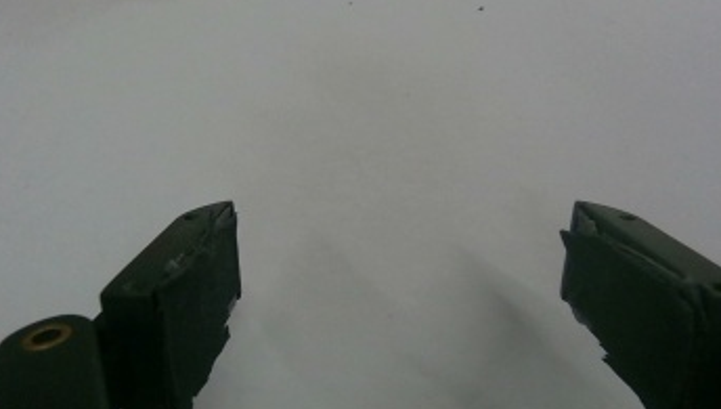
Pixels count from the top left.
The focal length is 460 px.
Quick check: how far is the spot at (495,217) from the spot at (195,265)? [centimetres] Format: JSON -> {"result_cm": 8.8}
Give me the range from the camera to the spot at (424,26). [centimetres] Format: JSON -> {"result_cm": 16.6}
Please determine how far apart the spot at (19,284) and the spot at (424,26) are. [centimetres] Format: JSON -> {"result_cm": 14.8}
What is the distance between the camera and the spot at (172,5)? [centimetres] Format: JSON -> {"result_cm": 16.4}
